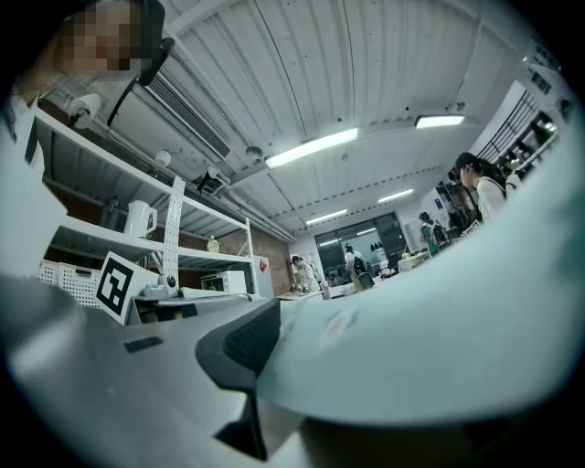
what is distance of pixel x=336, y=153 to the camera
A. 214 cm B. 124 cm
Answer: A. 214 cm
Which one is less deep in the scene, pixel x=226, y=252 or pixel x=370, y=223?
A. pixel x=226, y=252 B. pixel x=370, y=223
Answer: A. pixel x=226, y=252
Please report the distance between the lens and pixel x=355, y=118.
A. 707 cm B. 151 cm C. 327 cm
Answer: B. 151 cm
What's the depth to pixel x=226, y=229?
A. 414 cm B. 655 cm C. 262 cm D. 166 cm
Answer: D. 166 cm
